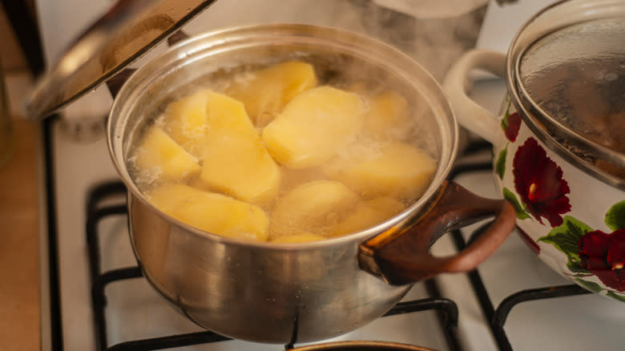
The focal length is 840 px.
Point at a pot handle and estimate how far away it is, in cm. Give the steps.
Pixel: (424, 231)
Opposite edges: (361, 268), (512, 207)
Apparent size = sqrt((512 - 361)^2 + (268 - 207)^2) = 163 px
Real size ≈ 8.7 cm
Depth = focal length * real size / apparent size = 840 * 8.7 / 163 = 44.8 cm
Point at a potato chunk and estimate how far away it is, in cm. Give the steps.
Pixel: (211, 211)
Opposite edges: (150, 194), (267, 227)
Apparent size = sqrt((267 - 150)^2 + (227 - 194)^2) = 122 px
Real size ≈ 7.1 cm
Depth = focal length * real size / apparent size = 840 * 7.1 / 122 = 48.9 cm
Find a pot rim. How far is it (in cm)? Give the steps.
Pixel: (277, 30)
Opposite edges: (114, 102), (457, 127)
Apparent size = sqrt((457 - 114)^2 + (127 - 102)^2) = 344 px
Real size ≈ 22.1 cm
Depth = focal length * real size / apparent size = 840 * 22.1 / 344 = 54.0 cm
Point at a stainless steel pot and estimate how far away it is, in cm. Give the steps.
Pixel: (304, 268)
Opposite edges: (111, 147), (486, 256)
Apparent size = sqrt((486 - 111)^2 + (256 - 147)^2) = 391 px
Real size ≈ 21.9 cm
Depth = focal length * real size / apparent size = 840 * 21.9 / 391 = 47.0 cm
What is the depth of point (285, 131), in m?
0.54
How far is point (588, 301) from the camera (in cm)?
57.9
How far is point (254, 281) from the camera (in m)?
0.45
